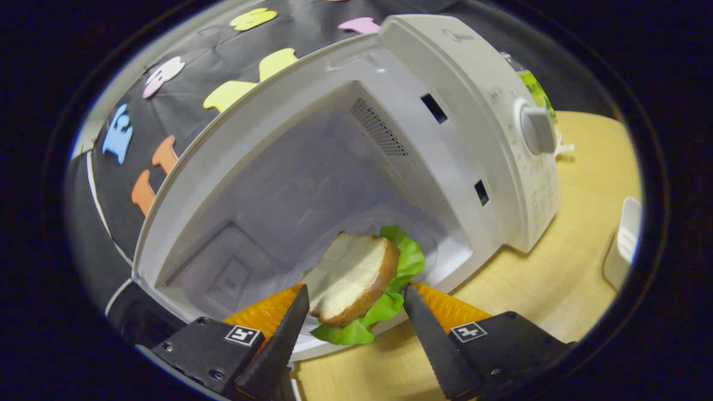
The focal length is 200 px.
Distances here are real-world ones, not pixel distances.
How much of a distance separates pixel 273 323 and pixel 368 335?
0.183 ft

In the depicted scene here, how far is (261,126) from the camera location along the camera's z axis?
7.1 centimetres

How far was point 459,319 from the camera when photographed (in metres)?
0.068

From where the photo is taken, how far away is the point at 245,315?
2.79 inches

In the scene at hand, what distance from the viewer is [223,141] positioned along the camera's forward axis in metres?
0.068

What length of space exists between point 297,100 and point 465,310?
143mm

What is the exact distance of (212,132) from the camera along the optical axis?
0.064 metres

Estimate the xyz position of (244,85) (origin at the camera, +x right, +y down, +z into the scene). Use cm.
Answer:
(-33.5, -41.1, 41.7)

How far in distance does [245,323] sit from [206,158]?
9.1 cm

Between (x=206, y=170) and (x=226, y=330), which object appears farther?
(x=206, y=170)

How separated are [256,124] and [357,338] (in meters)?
0.138

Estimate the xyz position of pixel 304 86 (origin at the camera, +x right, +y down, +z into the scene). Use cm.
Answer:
(-2.2, -5.7, 6.9)

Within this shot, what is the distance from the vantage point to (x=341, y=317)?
0.093 m

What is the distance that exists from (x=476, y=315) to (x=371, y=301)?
62mm

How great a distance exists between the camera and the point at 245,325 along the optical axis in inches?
2.40

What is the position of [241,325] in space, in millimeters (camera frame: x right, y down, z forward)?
(-54, 66, 60)

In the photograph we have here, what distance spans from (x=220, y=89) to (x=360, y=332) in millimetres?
729

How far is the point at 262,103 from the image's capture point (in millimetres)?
67

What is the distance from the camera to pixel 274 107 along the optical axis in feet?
0.227
